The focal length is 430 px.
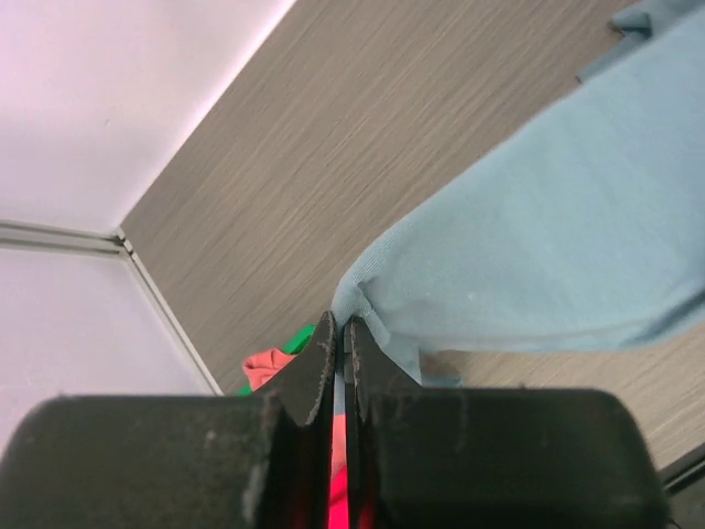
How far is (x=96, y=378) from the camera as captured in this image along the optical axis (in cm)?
54.3

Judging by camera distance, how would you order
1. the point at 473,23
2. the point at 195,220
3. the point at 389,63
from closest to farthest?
the point at 473,23, the point at 389,63, the point at 195,220

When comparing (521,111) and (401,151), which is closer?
(521,111)

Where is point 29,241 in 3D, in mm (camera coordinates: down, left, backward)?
(-36, 463, -610)

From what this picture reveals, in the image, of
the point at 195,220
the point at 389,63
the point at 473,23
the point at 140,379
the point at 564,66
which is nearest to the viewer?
the point at 564,66

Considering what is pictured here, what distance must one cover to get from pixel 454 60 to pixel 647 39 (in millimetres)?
191

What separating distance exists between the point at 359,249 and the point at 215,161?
26.7 centimetres

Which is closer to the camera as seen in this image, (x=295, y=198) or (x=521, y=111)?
(x=521, y=111)

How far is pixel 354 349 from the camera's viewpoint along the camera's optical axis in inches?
4.29

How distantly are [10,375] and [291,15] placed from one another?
563 millimetres

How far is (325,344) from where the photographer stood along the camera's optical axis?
11.2 centimetres

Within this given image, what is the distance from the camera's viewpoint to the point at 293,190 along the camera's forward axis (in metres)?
0.58

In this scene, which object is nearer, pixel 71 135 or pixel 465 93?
pixel 465 93

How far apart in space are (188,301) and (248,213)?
0.16 meters

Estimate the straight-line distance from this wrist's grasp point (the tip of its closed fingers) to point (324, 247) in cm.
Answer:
41.0

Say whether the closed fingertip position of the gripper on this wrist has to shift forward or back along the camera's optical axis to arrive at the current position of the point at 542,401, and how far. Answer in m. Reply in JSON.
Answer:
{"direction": "back", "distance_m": 0.116}

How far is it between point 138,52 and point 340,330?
0.56 metres

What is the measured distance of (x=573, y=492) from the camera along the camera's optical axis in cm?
2.9

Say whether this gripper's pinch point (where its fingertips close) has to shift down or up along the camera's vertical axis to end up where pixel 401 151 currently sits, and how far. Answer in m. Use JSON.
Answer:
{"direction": "up", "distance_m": 0.157}

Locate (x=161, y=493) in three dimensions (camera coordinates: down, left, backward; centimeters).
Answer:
(1.5, 1.3, -2.9)

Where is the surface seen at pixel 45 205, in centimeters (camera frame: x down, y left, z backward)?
(-8.8, 44.3, -61.6)

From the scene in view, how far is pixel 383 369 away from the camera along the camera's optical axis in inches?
3.73

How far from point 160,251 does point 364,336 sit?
2.057 feet

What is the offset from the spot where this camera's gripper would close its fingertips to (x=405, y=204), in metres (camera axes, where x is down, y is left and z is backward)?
(-0.093, -0.066, -0.367)

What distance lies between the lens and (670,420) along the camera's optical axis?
1.323ft

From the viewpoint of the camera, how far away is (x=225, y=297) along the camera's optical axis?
614mm

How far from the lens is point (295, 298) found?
0.57m
